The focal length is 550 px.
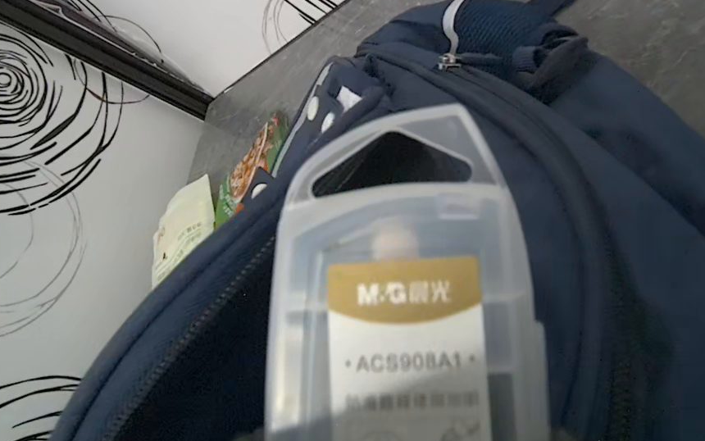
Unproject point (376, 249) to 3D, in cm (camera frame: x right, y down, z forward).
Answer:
(0.4, 0.4, 8.4)

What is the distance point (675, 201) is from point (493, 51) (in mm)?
141

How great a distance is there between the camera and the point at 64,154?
30.54 inches

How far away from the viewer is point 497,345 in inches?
3.26

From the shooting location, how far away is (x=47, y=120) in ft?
2.525

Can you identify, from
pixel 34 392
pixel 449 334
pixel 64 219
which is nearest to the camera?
pixel 449 334

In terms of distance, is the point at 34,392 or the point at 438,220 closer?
the point at 438,220

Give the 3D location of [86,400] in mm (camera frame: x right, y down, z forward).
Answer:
(-64, 40, 149)

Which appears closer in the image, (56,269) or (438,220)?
(438,220)

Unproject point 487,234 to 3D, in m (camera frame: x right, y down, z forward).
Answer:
(0.021, 0.002, 0.083)

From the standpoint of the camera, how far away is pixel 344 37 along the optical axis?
584 mm

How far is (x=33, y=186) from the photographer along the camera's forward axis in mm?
748

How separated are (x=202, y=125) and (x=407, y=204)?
0.873 meters

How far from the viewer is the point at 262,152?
0.607 metres

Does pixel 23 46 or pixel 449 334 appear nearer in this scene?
pixel 449 334

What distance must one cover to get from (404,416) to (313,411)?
0.013 m

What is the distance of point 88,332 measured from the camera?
76.0cm

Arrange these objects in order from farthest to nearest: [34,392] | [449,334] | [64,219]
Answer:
[64,219] > [34,392] > [449,334]

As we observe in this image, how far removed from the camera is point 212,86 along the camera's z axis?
35.13 inches

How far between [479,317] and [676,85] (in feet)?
0.848

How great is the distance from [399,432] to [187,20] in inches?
30.89

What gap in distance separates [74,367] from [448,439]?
2.498 feet

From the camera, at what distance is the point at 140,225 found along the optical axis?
82.0 centimetres
